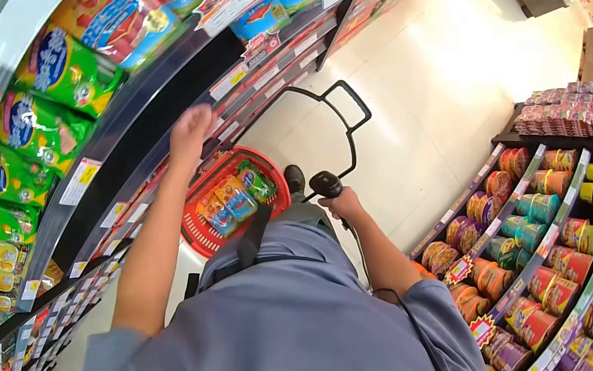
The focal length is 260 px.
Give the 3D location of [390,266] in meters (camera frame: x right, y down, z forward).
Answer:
(0.167, 0.139, 0.426)

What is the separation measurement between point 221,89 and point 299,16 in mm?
249

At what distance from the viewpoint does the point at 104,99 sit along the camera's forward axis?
10.33 inches

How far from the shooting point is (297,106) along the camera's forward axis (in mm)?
1266

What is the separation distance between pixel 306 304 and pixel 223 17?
38.1 centimetres

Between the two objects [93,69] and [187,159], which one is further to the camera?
[187,159]

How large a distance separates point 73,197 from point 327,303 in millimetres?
408

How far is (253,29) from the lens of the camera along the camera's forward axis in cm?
46.2

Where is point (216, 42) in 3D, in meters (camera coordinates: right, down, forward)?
(-0.171, -0.325, 0.510)

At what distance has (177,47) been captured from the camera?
281 mm

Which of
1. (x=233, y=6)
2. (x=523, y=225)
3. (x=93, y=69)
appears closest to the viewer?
(x=93, y=69)

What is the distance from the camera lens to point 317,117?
127.6cm

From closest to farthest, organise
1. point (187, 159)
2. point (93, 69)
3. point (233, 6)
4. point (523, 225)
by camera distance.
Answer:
point (93, 69), point (233, 6), point (187, 159), point (523, 225)

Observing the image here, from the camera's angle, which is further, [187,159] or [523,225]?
[523,225]

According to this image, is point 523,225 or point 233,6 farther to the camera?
point 523,225

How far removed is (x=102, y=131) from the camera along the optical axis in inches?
11.22

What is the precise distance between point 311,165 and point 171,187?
0.99 m

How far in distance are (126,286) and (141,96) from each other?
0.881ft

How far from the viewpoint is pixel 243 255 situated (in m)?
0.38

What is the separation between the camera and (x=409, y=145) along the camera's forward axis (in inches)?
57.19

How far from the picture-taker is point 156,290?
12.72 inches

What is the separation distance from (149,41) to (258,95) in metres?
0.67

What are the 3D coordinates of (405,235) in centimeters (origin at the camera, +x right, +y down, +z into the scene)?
(58.9, 25.7, 131.1)
